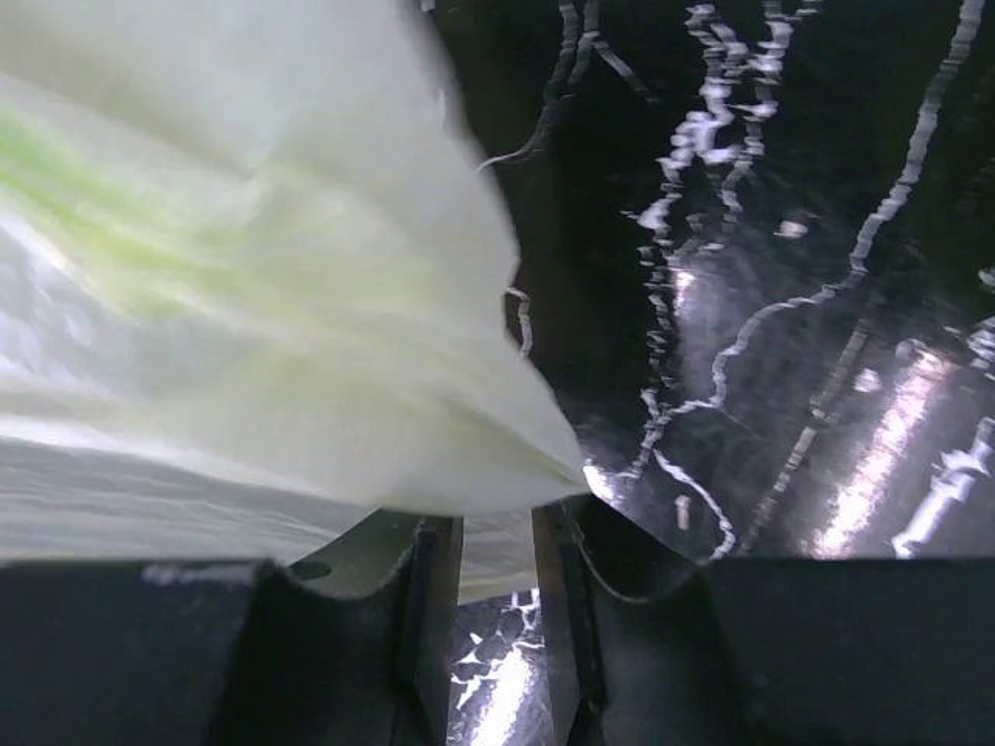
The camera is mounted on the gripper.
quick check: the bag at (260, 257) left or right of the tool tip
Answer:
left
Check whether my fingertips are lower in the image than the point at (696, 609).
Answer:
no
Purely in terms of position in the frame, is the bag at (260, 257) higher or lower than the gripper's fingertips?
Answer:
higher
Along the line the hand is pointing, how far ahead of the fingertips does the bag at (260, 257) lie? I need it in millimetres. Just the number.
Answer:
63
